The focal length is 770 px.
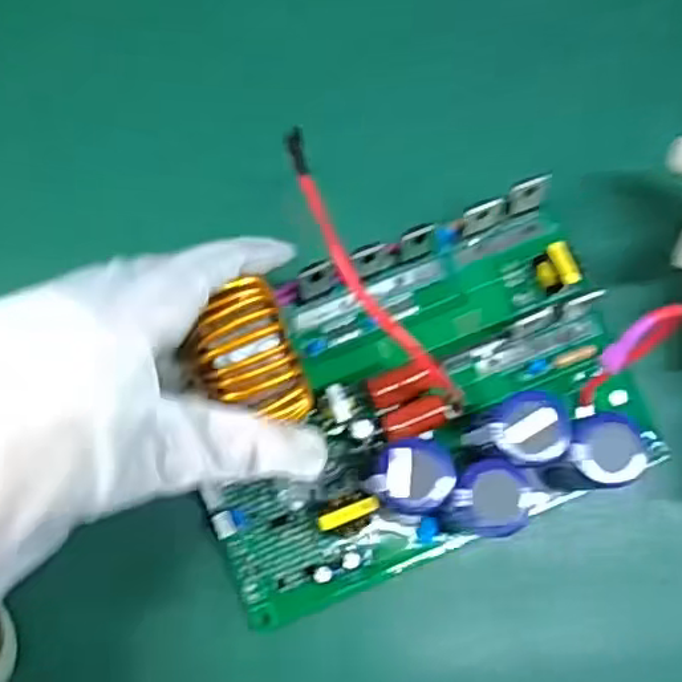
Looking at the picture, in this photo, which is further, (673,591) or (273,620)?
(673,591)

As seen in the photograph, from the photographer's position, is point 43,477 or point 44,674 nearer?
point 43,477

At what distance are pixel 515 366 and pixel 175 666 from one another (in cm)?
20.8

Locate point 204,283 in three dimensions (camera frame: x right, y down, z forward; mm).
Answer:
(-49, -21, 278)

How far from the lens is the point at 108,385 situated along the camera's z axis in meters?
0.249

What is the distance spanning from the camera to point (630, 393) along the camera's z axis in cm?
35.6

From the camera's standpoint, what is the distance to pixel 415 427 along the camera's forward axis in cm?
33.4

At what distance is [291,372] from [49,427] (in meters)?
0.093

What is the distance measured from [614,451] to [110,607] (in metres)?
0.225

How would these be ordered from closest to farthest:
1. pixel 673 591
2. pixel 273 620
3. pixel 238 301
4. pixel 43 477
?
pixel 43 477, pixel 238 301, pixel 273 620, pixel 673 591

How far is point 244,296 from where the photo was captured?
294 millimetres

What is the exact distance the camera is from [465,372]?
1.159 ft

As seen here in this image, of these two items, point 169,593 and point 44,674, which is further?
point 169,593

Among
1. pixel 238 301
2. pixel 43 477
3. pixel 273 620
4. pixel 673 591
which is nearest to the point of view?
pixel 43 477

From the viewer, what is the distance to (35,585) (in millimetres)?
325

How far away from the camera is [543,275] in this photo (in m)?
0.357

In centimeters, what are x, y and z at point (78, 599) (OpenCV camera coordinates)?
(-11.7, 11.5, 33.1)

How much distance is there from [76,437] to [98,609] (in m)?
0.128

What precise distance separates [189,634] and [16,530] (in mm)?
134

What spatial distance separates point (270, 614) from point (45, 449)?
0.437ft

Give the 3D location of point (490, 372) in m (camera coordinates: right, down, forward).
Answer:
(0.067, 0.015, 0.354)

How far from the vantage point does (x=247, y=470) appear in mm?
286

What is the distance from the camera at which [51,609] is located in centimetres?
32.5
